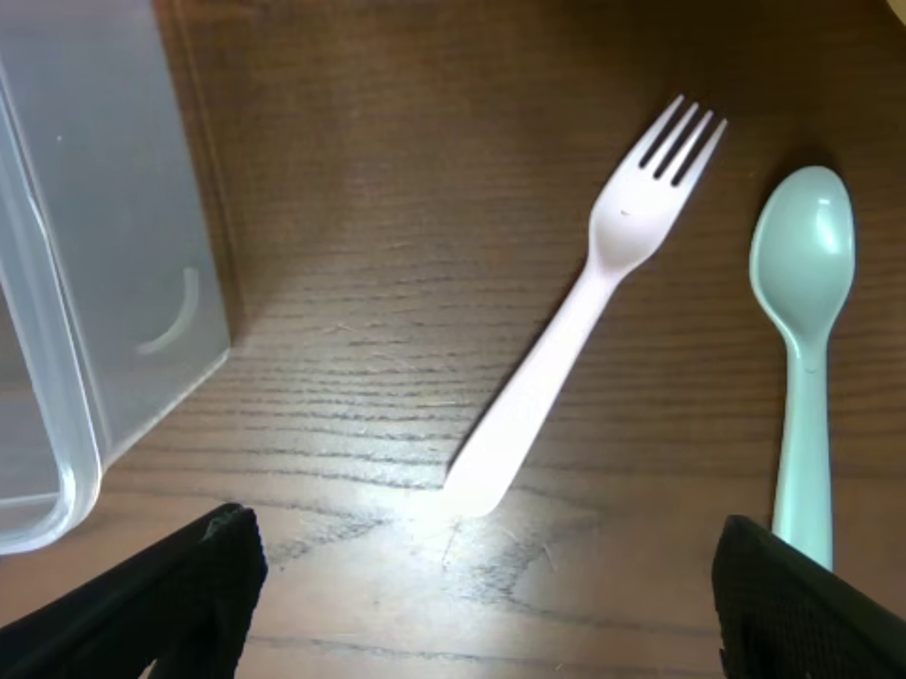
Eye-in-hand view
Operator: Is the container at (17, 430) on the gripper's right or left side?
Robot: left
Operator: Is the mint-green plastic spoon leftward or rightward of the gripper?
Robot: right
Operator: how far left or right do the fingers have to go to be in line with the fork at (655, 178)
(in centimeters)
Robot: right 5.6 centimetres
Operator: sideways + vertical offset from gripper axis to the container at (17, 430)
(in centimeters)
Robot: left 18.0 centimetres and down 6.0 centimetres
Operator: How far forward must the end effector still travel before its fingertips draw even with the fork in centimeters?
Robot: 12.9 centimetres
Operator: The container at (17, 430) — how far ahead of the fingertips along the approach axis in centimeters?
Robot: 12.6 centimetres
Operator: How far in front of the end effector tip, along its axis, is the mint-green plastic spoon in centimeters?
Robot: 11.8 centimetres
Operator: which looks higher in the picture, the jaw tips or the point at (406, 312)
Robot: the point at (406, 312)
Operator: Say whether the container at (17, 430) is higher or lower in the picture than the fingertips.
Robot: higher
